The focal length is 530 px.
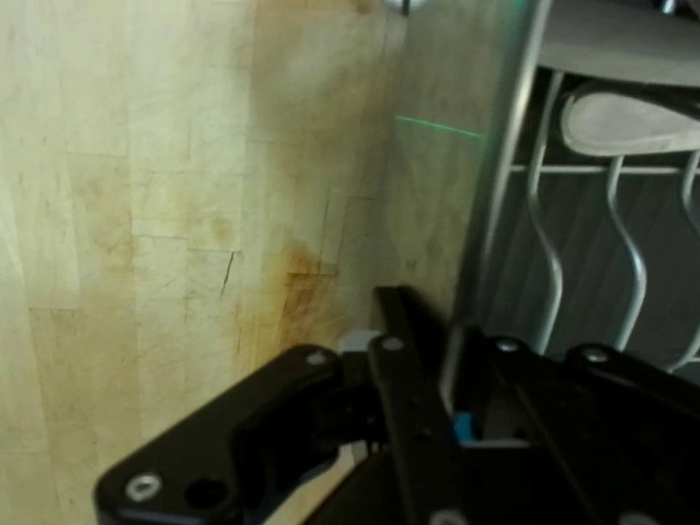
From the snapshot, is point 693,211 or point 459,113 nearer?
point 459,113

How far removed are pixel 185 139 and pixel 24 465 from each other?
0.667 ft

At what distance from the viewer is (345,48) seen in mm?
207

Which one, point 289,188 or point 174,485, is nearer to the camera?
point 174,485

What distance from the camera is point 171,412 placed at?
0.278m

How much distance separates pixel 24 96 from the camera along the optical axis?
0.191 m

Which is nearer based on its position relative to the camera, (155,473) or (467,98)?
(155,473)

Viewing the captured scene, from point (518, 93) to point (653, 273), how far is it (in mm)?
156

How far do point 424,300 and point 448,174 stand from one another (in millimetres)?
38

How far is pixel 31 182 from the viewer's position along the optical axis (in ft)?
0.678

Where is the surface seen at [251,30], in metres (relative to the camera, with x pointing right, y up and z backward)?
(-0.037, 0.086, -0.197)

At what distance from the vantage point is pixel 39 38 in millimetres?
183

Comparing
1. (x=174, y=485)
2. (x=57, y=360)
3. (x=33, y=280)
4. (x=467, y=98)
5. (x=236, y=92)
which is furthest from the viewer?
(x=57, y=360)

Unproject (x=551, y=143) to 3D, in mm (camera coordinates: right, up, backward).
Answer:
(71, 42, -195)

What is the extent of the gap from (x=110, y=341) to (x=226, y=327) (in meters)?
0.055

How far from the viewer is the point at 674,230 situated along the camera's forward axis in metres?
0.213

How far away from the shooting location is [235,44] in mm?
198

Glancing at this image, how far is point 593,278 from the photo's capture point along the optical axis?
0.731 feet

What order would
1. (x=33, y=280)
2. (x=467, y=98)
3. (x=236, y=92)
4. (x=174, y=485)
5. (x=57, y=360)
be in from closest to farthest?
(x=174, y=485)
(x=467, y=98)
(x=236, y=92)
(x=33, y=280)
(x=57, y=360)

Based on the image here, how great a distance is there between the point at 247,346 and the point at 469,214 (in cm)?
18.0

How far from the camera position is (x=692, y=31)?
0.176 metres

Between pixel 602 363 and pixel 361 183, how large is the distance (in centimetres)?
13.7

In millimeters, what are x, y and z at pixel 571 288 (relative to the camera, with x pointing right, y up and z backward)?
(90, -11, -225)
